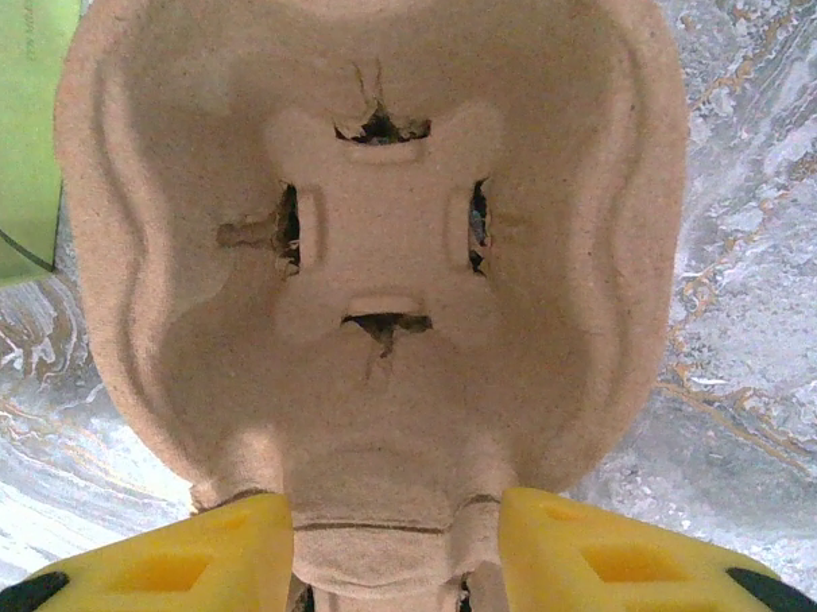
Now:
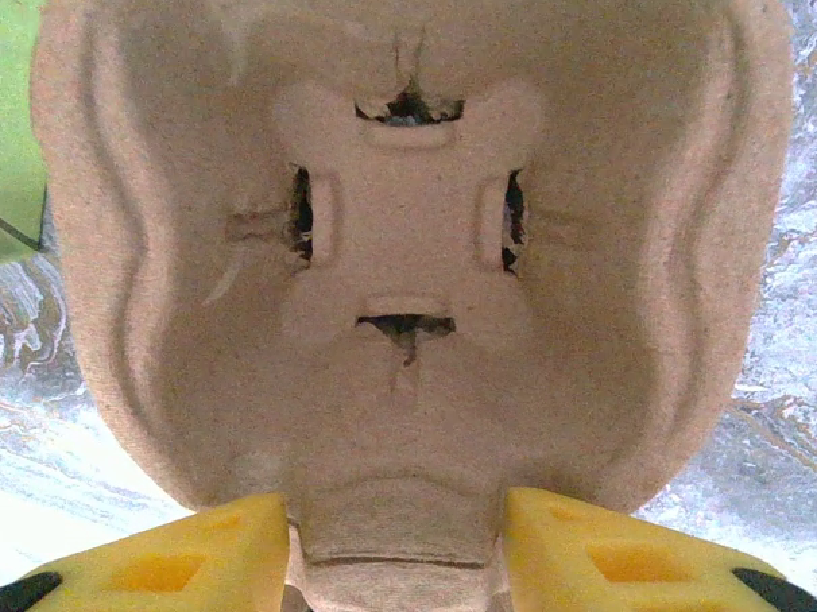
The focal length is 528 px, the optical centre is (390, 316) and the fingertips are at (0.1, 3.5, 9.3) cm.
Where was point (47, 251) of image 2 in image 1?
[60, 272]
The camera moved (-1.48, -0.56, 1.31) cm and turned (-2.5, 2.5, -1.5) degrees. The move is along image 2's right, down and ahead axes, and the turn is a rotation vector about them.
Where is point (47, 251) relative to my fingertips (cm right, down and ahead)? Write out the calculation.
Same point in image 1: (60, 272)
Lens distortion: small
With the camera's turn undone = (60, 272) rotated by (2.5, -2.5, 1.5) degrees = (27, 238)
Disparity in x = 27 - 47 = -20 px
Pixels from centre = 27 - 390 = -363 px
Depth = (focal length · move right - pixels from centre · move ahead) / disparity = (528 · (-1.48) - (-363) · 1.31) / (-20) = (-781.44 - (-475.53)) / (-20) = -305.91 / (-20) = 15.3 cm
Right of the camera = (x - centre x) · depth / focal length = (47 - 390) · 15.3 / 528 = -9.9 cm
Down from the camera = (y - centre y) · depth / focal length = (251 - 316) · 15.3 / 528 = -1.9 cm
From the fingertips = (right, down, depth) - fingertips = (-9.9, -1.9, 15.3) - (0.1, 3.5, 9.3) = (-10.0, -5.4, 6.0) cm
Between the fingers? no
